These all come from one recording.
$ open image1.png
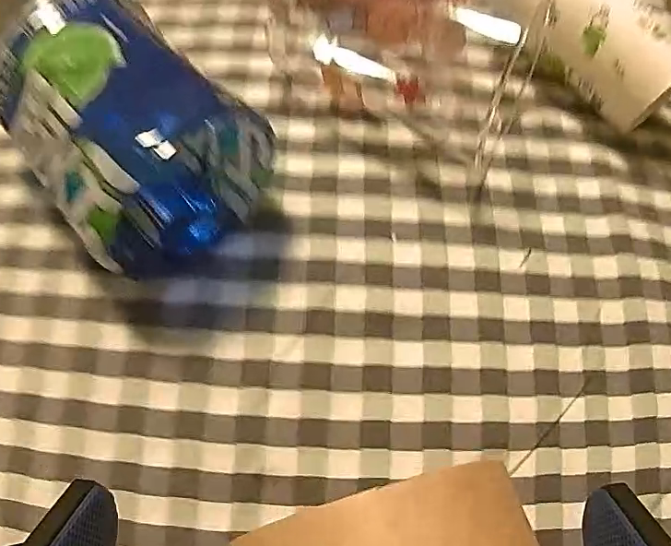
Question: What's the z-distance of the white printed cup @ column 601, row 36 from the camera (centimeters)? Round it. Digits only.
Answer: 21

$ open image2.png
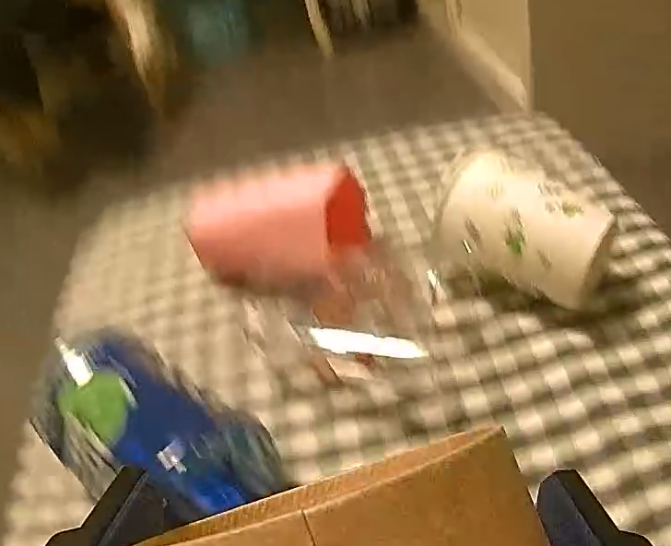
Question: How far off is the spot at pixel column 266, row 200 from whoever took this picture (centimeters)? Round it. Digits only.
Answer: 33

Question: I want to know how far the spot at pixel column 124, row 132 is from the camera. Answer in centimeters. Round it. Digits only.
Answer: 208

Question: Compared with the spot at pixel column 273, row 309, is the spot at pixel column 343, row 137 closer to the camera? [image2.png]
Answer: no

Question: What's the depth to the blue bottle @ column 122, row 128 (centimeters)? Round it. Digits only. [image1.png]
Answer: 15

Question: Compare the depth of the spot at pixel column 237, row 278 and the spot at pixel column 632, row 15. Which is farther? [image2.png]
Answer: spot at pixel column 632, row 15

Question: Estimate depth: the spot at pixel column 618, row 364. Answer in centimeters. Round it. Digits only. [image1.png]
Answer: 19

